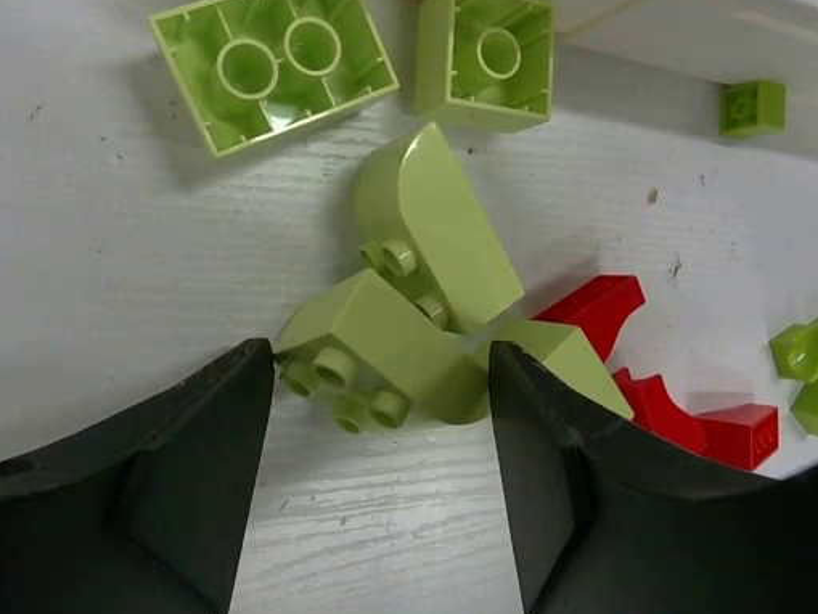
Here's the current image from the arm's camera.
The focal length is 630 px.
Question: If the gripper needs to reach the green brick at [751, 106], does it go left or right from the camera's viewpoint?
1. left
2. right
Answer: 2

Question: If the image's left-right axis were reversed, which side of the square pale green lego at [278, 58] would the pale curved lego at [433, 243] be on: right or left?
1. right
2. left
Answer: 2

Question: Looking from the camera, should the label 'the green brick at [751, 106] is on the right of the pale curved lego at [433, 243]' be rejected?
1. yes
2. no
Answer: 2

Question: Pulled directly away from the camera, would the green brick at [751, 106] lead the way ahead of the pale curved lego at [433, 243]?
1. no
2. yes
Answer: 2

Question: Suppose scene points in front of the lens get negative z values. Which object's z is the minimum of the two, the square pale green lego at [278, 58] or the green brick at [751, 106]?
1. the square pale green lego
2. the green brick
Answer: 2

